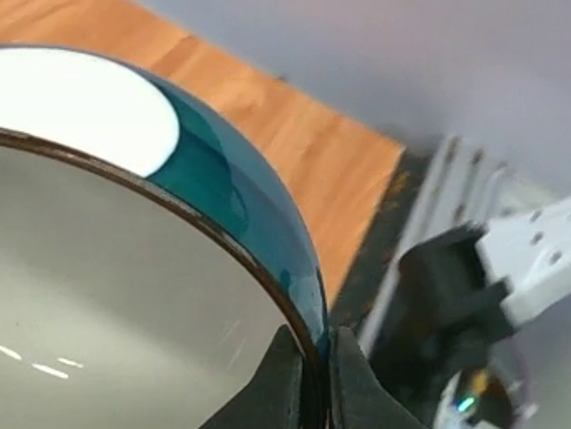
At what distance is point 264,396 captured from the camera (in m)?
0.100

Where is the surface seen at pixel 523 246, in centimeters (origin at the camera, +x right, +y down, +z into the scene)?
(16.1, 2.2, 47.5)

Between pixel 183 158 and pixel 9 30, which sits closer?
pixel 183 158

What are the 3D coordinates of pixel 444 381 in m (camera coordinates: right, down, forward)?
(0.124, 0.131, 0.550)

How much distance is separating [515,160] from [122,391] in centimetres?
69.8

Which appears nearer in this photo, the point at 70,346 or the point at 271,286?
the point at 271,286

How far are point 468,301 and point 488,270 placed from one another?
27mm

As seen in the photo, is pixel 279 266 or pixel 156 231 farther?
pixel 156 231

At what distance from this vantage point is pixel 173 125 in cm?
12.0

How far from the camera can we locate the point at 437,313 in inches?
18.81

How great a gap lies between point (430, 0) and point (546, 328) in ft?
1.124

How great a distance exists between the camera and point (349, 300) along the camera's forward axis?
628mm

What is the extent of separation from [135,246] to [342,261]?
0.488 m

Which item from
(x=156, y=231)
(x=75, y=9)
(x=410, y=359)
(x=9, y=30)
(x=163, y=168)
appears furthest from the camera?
(x=75, y=9)

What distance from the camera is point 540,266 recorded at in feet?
1.523

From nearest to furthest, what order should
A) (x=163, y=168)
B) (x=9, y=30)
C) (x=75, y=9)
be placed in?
1. (x=163, y=168)
2. (x=9, y=30)
3. (x=75, y=9)

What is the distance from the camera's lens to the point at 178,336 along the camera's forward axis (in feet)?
0.582

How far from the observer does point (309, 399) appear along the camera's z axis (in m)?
0.098

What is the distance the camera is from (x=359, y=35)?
30.40 inches

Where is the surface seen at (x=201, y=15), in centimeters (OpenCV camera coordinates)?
(-9.4, -22.3, 82.7)

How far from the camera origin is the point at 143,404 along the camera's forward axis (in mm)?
182

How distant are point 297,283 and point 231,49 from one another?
0.752m

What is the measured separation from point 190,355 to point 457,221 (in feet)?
1.933
